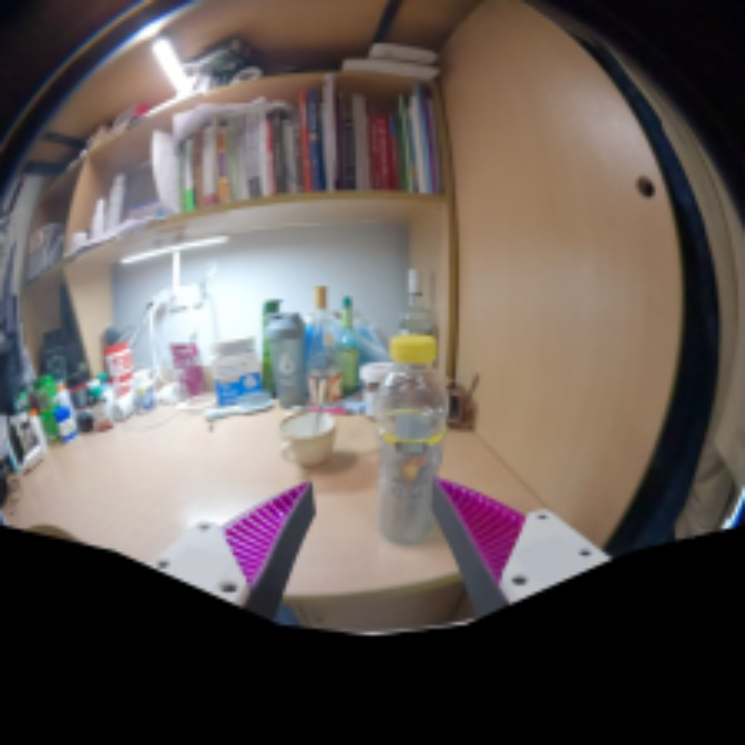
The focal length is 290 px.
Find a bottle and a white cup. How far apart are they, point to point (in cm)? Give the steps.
Bottle: pixel (414, 400), depth ≈ 24.6 cm
White cup: pixel (304, 444), depth ≈ 41.5 cm
Difference in the image plane ≈ 16.1 cm
Depth difference = 41.5 − 24.6 = 16.9 cm
Straight-line distance = √(difference in the image plane² + depth difference²) = √(16.1² + 16.9²) = 23.3 cm
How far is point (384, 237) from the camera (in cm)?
85.3
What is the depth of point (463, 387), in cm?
60.0
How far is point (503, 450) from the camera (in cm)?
45.6
